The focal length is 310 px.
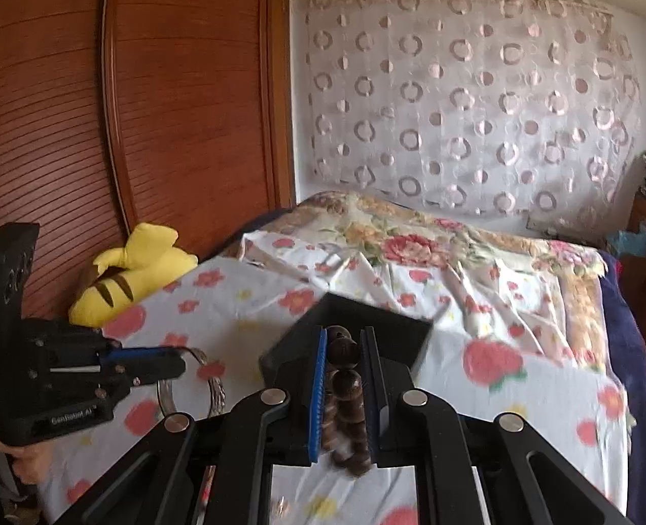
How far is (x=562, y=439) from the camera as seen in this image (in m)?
0.206

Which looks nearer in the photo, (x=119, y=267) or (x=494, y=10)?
(x=119, y=267)

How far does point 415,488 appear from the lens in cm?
20.3

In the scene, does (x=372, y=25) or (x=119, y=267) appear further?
(x=372, y=25)

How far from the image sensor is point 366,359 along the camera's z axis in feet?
0.319

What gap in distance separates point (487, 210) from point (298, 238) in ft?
4.511

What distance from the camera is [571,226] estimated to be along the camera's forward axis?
1.512 meters

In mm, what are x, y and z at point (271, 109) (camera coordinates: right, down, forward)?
(-234, -662, 1236)

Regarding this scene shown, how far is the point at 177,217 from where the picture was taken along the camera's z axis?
98.3 centimetres

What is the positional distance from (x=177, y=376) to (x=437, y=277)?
2.881 ft

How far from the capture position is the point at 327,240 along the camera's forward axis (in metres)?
1.153

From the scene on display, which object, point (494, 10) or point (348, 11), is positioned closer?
point (494, 10)

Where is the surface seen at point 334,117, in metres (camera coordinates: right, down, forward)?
(0.070, -1.026, 2.049)

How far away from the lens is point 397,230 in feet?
4.089

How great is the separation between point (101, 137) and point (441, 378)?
38.41 inches

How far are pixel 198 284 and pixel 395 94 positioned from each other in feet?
5.979

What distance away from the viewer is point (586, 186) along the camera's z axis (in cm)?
135.7
